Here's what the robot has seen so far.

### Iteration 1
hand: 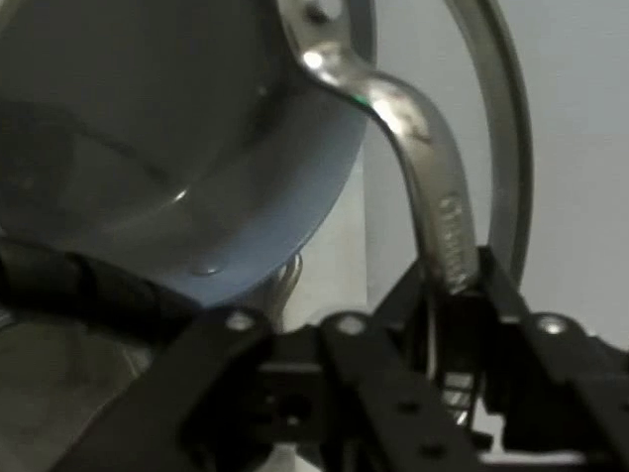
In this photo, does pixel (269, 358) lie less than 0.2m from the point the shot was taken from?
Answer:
Yes
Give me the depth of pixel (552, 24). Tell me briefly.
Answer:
I'd estimate 0.389m.

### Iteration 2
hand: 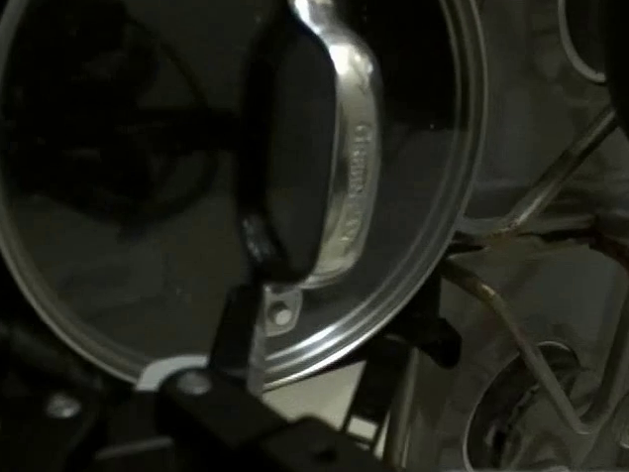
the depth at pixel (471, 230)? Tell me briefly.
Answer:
Pixel (471, 230) sits about 0.302m away.
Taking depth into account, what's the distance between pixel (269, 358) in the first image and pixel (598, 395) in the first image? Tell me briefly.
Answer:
Roughly 0.051m in a straight line.
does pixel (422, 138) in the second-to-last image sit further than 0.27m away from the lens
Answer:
No
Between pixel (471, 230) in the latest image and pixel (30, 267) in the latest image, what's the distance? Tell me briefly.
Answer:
Approximately 0.176m.
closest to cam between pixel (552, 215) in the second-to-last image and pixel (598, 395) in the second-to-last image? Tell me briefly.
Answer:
The closer one is pixel (598, 395) in the second-to-last image.
